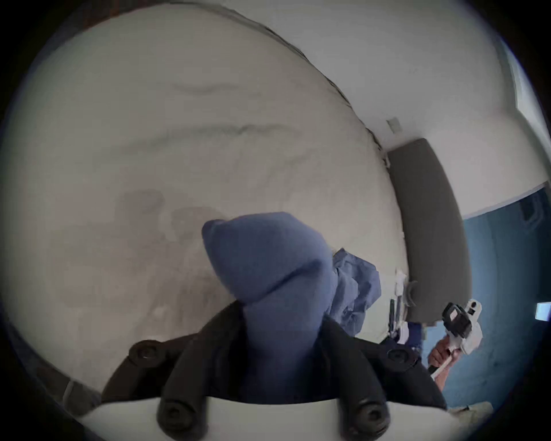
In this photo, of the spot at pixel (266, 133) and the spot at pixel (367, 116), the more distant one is the spot at pixel (367, 116).
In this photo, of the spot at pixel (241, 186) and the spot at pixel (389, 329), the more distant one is the spot at pixel (389, 329).
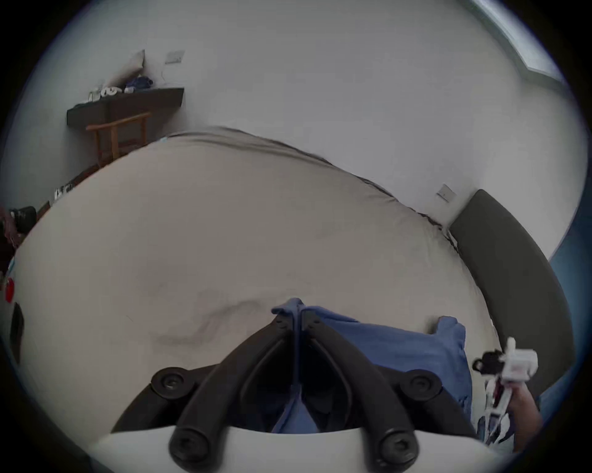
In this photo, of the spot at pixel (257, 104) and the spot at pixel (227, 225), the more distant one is the spot at pixel (257, 104).
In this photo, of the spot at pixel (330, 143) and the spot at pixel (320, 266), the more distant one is the spot at pixel (330, 143).
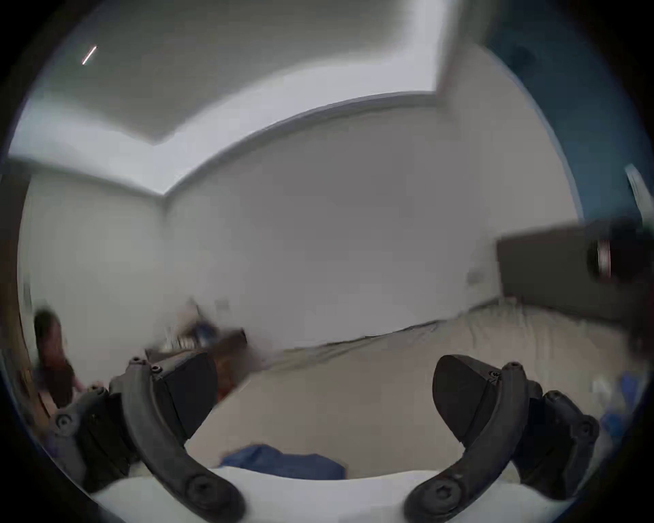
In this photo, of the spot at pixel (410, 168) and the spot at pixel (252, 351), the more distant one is the spot at pixel (252, 351).
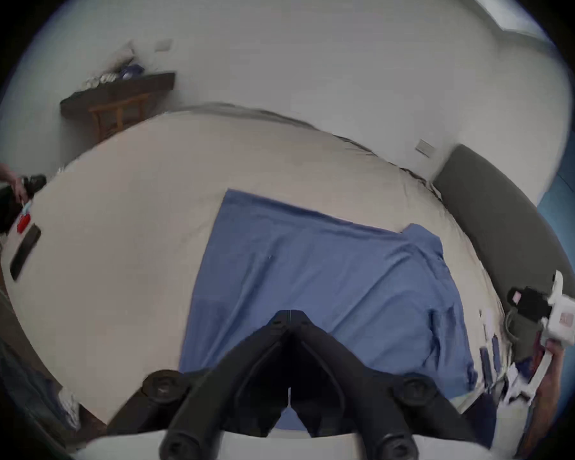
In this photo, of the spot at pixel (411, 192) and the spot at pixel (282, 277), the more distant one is the spot at pixel (411, 192).
